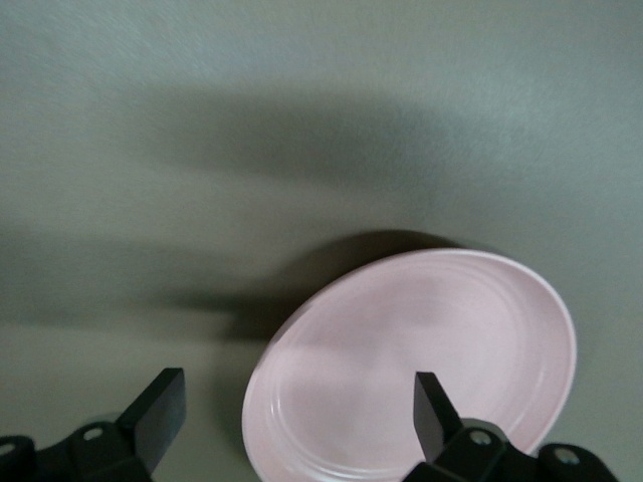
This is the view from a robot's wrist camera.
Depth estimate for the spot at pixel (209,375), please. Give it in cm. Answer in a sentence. The depth of the spot at pixel (209,375) is 21.6 cm.
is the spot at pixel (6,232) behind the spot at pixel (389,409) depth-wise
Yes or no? No.
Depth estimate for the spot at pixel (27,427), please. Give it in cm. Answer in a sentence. The spot at pixel (27,427) is at a depth of 20.6 cm.
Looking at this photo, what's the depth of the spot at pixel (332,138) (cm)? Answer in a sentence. The spot at pixel (332,138) has a depth from the camera of 18.1 cm.
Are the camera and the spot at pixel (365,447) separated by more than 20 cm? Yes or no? Yes.
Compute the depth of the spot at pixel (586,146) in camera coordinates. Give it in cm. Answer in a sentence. Looking through the camera, the spot at pixel (586,146) is about 20.9 cm away.
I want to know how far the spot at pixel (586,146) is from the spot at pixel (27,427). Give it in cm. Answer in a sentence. Measured point to point, the spot at pixel (586,146) and the spot at pixel (27,427) are 33.5 cm apart.
